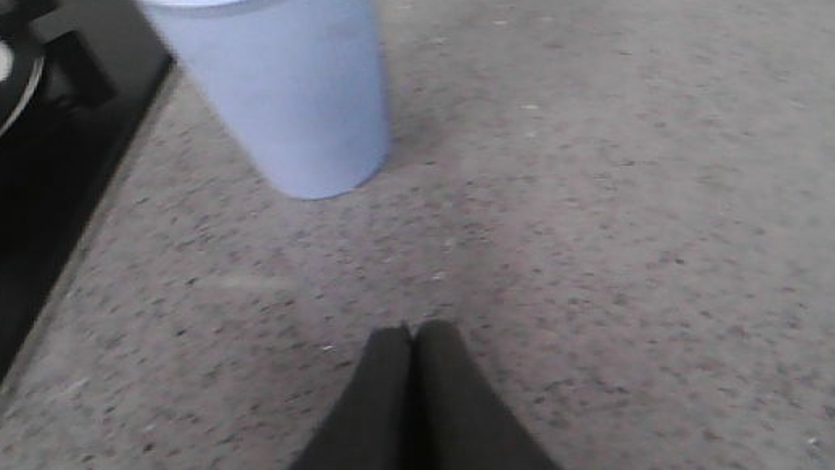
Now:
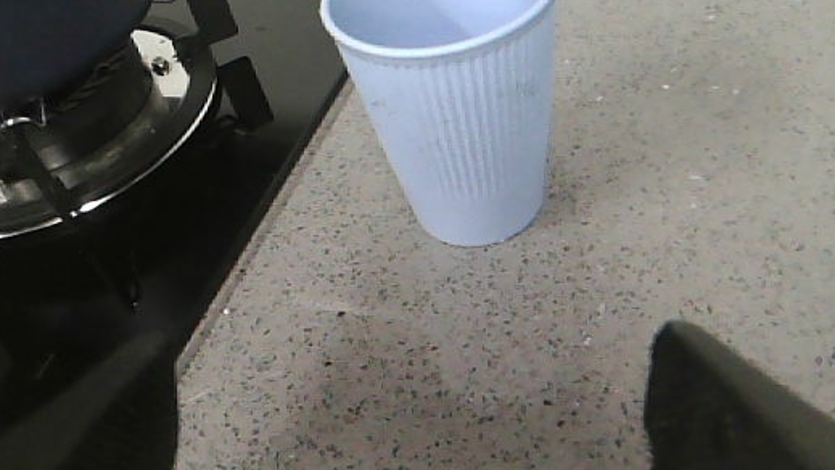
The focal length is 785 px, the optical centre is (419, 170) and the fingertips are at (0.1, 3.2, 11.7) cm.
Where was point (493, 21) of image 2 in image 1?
out of view
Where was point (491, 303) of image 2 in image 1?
[343, 251]
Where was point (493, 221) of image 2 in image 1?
[339, 170]
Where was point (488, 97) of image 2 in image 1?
[304, 42]
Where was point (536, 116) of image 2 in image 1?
[362, 58]
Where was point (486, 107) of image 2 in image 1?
[305, 52]
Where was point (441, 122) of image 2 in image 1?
[261, 71]
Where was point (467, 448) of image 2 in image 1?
[325, 394]
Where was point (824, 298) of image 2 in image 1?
[653, 207]
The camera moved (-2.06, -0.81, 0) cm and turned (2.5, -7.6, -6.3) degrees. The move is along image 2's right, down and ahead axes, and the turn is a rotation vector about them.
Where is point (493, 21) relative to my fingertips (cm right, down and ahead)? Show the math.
Match in image 1: out of view, so can't triangulate
Depth ~ 30.6 cm
Right of the camera = (x - centre x) * depth / focal length = (493 - 419) * 30.6 / 785 = 2.9 cm
Down from the camera = (y - centre y) * depth / focal length = (21 - 170) * 30.6 / 785 = -5.8 cm
From the fingertips = (right, down, depth) - fingertips = (2.9, -5.8, 30.6) - (0.1, 3.2, 11.7) = (2.8, -9.0, 18.9) cm
Would closing now pinch that exact spot? no
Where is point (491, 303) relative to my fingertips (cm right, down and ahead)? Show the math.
Match in image 1: (343, 251)
Lens distortion: small
Without the rotation = (343, 251) rotated by (-2.5, 7.6, 6.3) degrees = (437, 282)
Shift in x = 437 - 491 = -54 px
Pixels from centre = 437 - 419 = 18 px
Depth = (focal length * move right - pixels from centre * move ahead) / shift = (785 * (-2.06) - 18 * 0) / (-54) = (-1617.1 - 0) / (-54) = -1617.1 / (-54) = 29.9 cm
Right of the camera = (x - centre x) * depth / focal length = (491 - 419) * 29.9 / 785 = 2.7 cm
Down from the camera = (y - centre y) * depth / focal length = (303 - 170) * 29.9 / 785 = 5.1 cm
From the fingertips = (right, down, depth) - fingertips = (2.7, 5.1, 29.9) - (0.1, 3.2, 11.7) = (2.6, 1.9, 18.2) cm
Would closing now pinch that exact spot? no
